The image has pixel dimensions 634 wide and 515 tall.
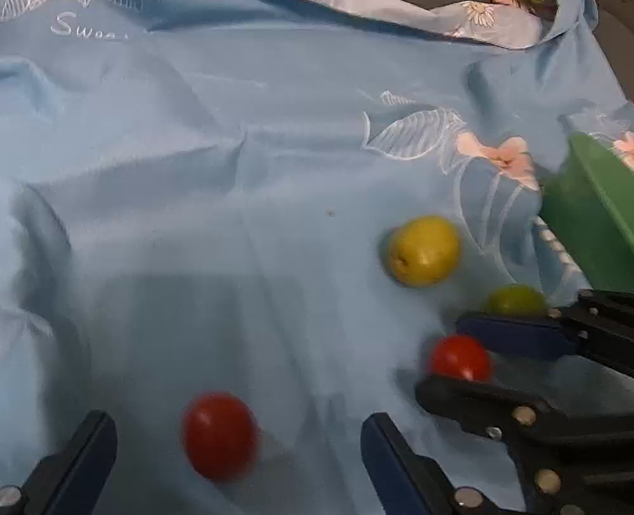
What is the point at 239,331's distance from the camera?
0.16 meters

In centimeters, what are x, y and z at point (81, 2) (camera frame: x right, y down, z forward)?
(-22.2, -28.3, 28.9)

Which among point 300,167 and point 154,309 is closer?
point 154,309

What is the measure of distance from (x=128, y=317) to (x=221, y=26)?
0.38 metres

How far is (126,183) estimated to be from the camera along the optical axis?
16.4cm

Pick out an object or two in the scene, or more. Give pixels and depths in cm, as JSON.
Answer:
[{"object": "blue cloth", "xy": [149, 187], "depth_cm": 17.1}]

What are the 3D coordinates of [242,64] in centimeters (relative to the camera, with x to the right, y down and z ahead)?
(-5.6, -17.0, 30.6)

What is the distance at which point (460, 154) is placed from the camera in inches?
10.18

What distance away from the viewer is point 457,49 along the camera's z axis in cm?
51.3

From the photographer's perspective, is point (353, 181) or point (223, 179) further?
point (353, 181)

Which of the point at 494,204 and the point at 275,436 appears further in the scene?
the point at 494,204

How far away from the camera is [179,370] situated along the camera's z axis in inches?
5.41

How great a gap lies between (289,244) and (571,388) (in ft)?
0.59

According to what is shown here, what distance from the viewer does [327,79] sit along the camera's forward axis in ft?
1.07

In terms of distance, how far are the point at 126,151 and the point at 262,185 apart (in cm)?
7.4

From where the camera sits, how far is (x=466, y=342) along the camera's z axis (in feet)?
0.52

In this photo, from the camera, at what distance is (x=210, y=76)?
27.3 centimetres

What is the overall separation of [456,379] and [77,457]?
0.13 metres
